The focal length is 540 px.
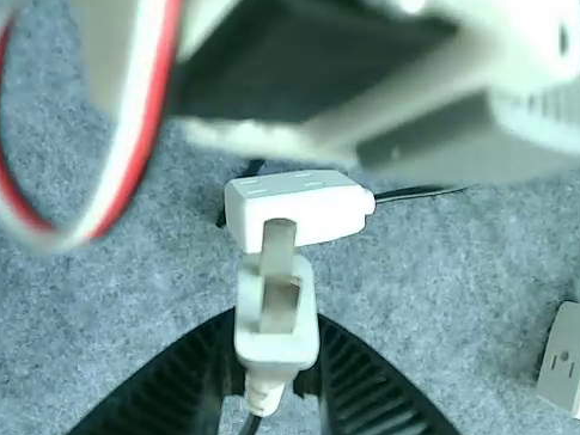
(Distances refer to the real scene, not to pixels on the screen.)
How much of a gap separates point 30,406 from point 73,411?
0.02 meters

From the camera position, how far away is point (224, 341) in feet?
0.34

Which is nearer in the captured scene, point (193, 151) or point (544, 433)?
point (193, 151)

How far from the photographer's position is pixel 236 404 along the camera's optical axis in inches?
9.68

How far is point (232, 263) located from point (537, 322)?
0.15m

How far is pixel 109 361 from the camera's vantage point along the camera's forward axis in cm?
22.8

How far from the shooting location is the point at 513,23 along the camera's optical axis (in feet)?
0.20

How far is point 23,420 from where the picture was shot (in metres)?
0.23

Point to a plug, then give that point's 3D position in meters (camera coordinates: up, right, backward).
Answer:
(275, 310), at (-0.017, -0.003, -0.100)

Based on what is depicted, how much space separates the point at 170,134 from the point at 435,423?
15.6cm

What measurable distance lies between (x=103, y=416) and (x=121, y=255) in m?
0.14

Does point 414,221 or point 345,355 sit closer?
point 345,355

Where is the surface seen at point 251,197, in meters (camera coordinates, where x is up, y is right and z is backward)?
(0.007, -0.014, -0.191)

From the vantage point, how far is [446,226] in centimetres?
24.2

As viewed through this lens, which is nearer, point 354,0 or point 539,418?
point 354,0

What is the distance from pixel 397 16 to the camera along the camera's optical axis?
0.193 ft

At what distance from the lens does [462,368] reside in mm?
262

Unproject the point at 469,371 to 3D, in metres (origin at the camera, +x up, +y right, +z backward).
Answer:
(-0.075, 0.088, -0.263)
